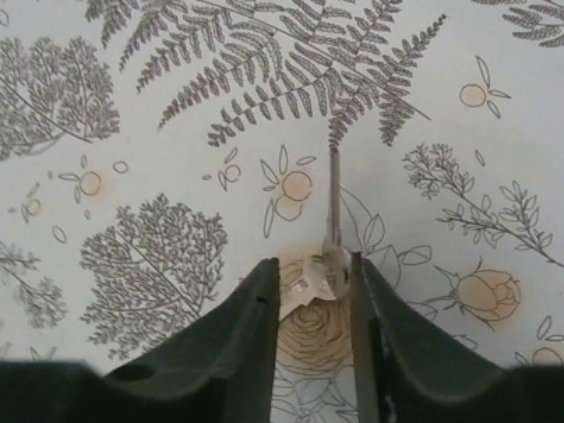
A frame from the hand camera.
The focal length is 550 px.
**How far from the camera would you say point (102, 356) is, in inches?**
about 8 inches

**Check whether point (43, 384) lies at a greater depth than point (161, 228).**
no

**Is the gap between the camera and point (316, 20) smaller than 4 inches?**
no

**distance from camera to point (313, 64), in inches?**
about 8 inches

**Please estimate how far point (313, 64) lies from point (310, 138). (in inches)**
about 1 inch

